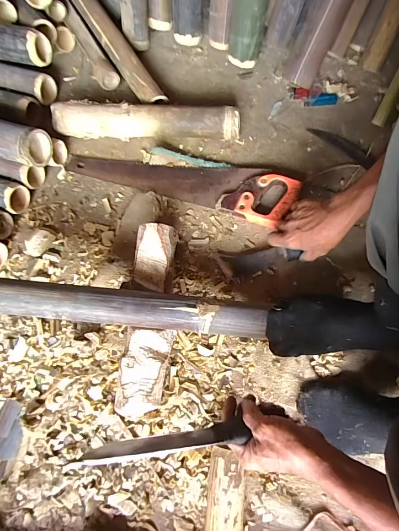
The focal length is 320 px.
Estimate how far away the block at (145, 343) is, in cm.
57.6
